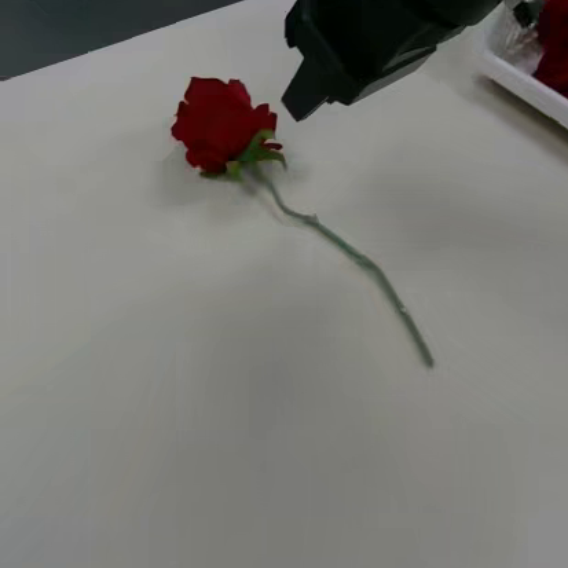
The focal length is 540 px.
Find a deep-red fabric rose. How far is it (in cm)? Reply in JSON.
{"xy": [213, 124], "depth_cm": 44.0}
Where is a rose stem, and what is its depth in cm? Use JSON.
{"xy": [358, 257], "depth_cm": 46.3}
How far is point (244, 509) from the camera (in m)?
0.335
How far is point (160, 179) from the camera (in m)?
0.461
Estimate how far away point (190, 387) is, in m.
0.369
